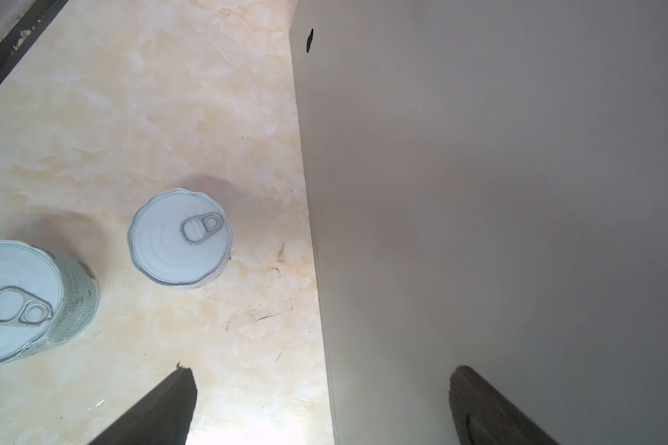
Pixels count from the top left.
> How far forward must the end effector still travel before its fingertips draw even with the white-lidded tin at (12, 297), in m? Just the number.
0.079
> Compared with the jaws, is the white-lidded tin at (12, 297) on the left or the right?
left
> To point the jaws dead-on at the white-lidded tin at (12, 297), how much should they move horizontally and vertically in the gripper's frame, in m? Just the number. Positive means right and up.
(-0.196, -0.026)
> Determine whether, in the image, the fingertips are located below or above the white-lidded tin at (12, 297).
below
